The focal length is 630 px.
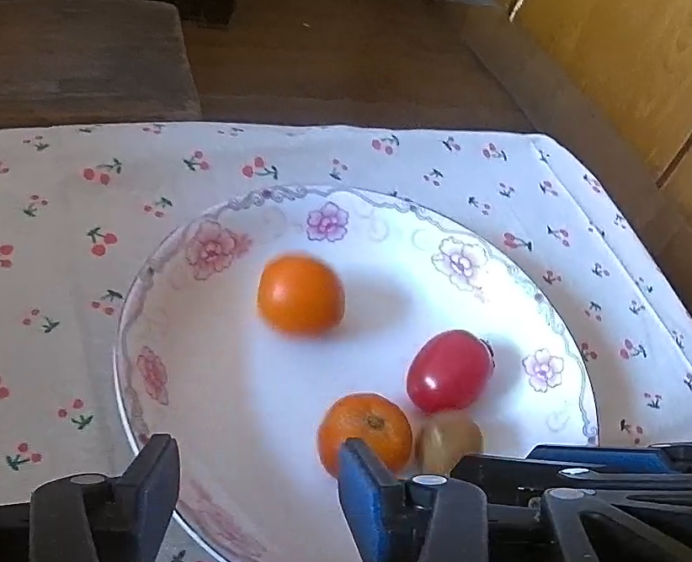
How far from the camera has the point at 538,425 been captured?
0.812ft

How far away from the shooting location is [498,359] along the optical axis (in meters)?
0.270

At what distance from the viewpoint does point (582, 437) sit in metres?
0.231

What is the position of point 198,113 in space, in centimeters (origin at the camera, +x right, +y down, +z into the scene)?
(-8.2, -9.6, 34.4)

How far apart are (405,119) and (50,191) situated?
68.8 centimetres

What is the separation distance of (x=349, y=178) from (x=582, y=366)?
0.163 metres

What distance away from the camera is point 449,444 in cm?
21.6

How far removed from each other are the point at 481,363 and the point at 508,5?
951mm

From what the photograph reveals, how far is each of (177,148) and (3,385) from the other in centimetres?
15.5

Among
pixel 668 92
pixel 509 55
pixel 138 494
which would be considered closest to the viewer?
pixel 138 494

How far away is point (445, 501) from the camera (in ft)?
0.320

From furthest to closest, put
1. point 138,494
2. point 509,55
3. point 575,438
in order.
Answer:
point 509,55 → point 575,438 → point 138,494

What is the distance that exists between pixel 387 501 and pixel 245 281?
16.3cm

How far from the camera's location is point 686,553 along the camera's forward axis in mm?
75

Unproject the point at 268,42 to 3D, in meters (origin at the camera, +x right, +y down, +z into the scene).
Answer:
(-0.113, -0.370, 0.922)

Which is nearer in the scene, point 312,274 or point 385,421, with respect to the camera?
point 385,421

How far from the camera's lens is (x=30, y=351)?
0.220 meters

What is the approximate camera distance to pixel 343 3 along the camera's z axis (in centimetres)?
109.8

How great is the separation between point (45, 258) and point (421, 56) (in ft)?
3.054

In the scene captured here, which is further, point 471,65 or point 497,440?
point 471,65

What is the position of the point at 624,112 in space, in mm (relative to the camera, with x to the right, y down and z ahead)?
(403, -241, 820)

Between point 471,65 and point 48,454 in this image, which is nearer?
point 48,454

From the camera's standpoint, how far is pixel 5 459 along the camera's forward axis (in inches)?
7.40
